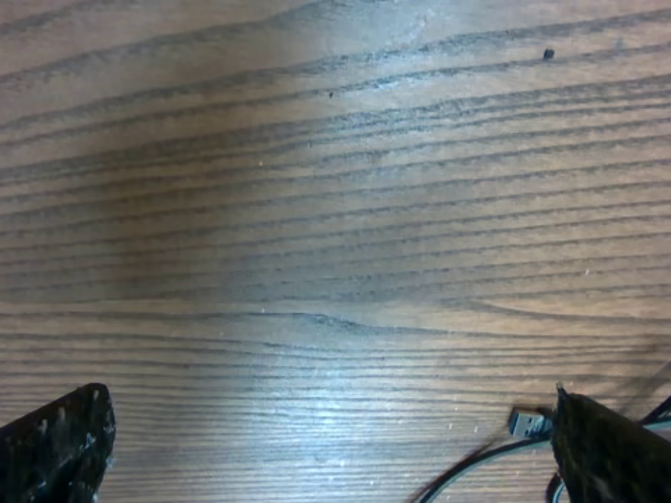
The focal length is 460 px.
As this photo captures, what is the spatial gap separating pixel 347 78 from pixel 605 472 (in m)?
0.133

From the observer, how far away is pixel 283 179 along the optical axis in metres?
0.166

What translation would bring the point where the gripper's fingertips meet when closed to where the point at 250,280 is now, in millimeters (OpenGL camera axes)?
(-33, 23, -83)

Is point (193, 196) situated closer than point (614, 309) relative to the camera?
Yes

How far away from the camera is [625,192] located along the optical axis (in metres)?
0.178

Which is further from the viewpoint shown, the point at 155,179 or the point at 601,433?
the point at 155,179

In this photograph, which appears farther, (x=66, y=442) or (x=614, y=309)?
(x=614, y=309)

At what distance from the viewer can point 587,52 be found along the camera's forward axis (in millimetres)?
159

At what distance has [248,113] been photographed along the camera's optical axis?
15.8 centimetres

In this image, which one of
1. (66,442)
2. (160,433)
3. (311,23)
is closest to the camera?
(66,442)

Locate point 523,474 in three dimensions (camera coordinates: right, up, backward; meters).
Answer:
(0.094, -0.112, -0.225)

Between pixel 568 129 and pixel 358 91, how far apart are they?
0.080 metres

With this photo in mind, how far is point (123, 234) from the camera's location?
6.64 inches

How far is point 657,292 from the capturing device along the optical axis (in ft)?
0.640

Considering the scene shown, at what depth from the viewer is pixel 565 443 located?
91 mm

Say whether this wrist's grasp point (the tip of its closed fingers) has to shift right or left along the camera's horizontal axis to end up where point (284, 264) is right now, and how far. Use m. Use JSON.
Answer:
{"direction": "left", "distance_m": 0.020}

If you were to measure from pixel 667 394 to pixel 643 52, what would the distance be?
15.9 cm

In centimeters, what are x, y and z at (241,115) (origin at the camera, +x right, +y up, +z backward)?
(-3.3, 4.7, -15.8)

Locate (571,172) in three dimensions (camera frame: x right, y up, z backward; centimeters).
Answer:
(9.1, 3.1, -17.4)

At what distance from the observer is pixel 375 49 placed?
0.154 metres

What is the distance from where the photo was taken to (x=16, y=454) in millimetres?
68

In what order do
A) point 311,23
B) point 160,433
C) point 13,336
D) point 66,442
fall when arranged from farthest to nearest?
point 160,433 → point 13,336 → point 311,23 → point 66,442

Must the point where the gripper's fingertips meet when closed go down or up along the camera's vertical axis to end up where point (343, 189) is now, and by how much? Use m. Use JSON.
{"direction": "up", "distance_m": 0.057}

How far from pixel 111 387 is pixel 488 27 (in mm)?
201

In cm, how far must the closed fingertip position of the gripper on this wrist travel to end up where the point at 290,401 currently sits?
11.1

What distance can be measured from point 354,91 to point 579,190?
97 mm

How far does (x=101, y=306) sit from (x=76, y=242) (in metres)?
0.027
